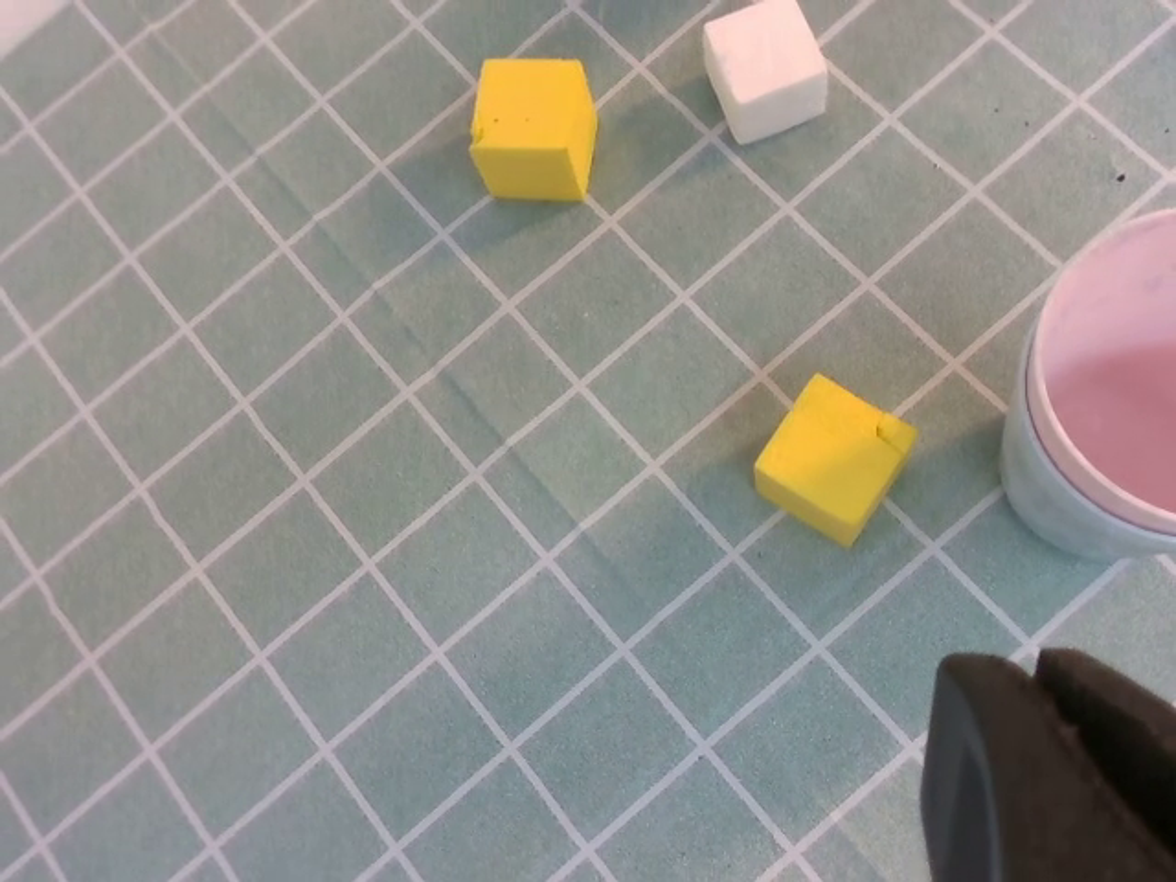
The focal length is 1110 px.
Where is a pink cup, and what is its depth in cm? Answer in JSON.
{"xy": [1099, 372], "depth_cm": 33.7}
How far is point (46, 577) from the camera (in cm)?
40.4
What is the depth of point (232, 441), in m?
0.406
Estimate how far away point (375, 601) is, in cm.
38.0
